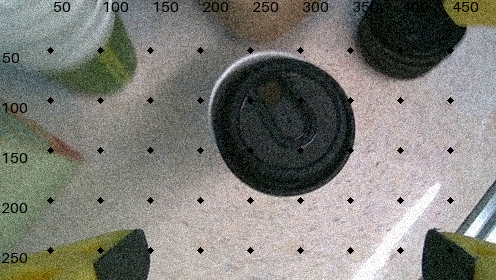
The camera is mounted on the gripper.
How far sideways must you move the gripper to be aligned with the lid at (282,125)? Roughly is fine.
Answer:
2 millimetres left to line up with the lid at (282,125).
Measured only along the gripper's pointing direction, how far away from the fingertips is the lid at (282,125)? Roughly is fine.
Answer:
Roughly 115 millimetres.
